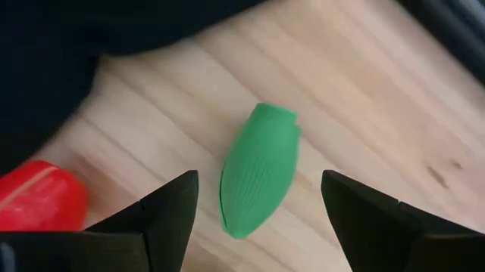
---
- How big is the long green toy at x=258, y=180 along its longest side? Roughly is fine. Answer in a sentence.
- The overall length of the long green toy at x=258, y=180 works out to 8 centimeters.
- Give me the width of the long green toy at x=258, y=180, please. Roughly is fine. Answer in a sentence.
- To fit around the long green toy at x=258, y=180, the fingers should spread 4 centimeters.
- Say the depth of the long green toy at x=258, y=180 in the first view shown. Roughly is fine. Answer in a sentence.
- From the lens, the long green toy at x=258, y=180 in the first view shown is about 14 centimeters away.
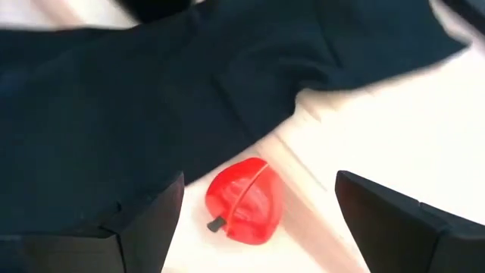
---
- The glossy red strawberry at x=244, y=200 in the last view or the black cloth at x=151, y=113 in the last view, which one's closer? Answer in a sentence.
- Of the black cloth at x=151, y=113 in the last view and the glossy red strawberry at x=244, y=200 in the last view, the lower depth value goes to the glossy red strawberry.
